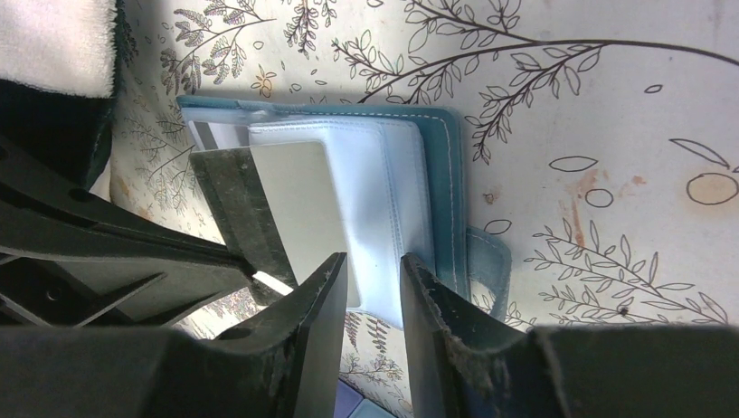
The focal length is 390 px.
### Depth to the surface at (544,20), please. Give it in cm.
~8.9 centimeters

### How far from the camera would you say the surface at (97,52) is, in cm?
~17.2 centimeters

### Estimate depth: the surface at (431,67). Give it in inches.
~4.5 inches

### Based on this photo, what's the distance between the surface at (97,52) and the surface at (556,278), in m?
~0.205 meters

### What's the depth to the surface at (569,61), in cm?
~9.0 centimeters

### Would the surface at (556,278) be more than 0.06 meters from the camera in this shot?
Yes

